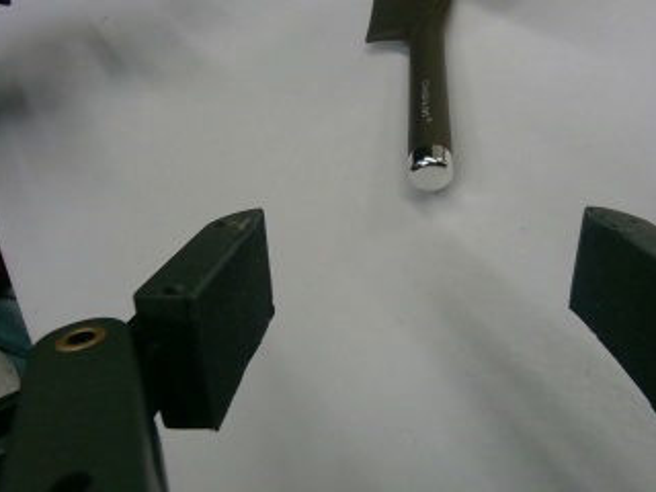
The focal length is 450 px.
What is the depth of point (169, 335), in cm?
7.0
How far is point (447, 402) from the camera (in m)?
0.149
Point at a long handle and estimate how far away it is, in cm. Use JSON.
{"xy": [429, 97], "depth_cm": 19.8}
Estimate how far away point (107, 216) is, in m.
0.238
